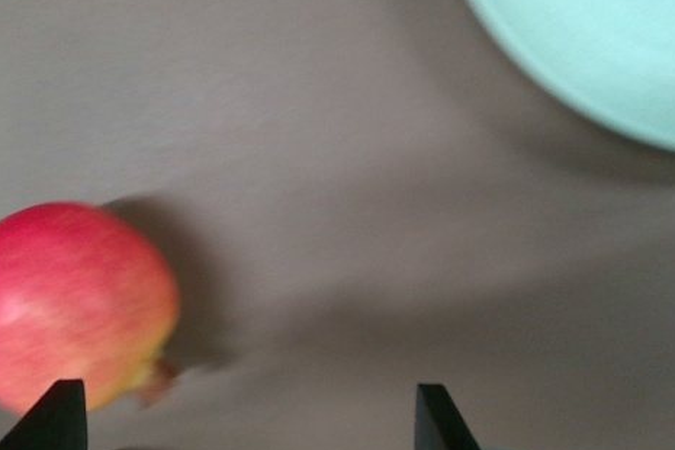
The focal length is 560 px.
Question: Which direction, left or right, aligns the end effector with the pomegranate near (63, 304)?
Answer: left

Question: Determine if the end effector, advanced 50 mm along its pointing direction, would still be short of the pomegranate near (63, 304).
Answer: no

